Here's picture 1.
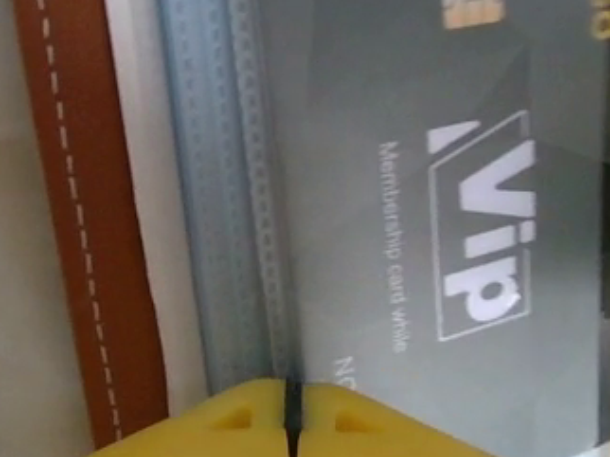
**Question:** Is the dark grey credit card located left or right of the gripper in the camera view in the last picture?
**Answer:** right

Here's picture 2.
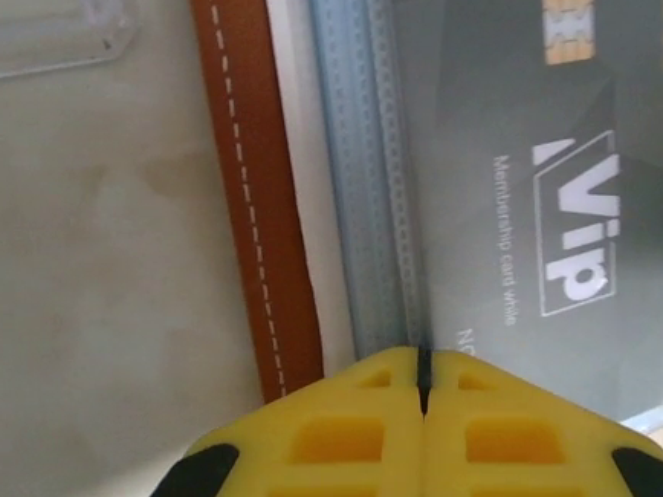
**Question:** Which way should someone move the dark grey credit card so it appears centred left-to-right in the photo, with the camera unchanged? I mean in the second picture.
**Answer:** left

